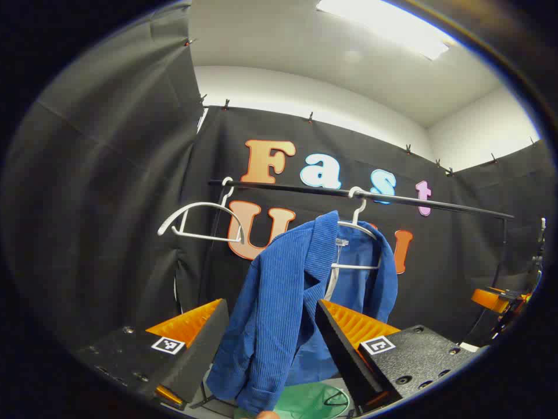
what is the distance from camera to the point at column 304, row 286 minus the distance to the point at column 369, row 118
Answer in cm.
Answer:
-140.0 centimetres
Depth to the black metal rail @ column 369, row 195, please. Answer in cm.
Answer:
36.9 centimetres
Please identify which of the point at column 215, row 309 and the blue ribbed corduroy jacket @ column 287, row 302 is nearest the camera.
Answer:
the point at column 215, row 309
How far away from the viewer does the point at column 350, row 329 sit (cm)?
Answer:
8.9 centimetres
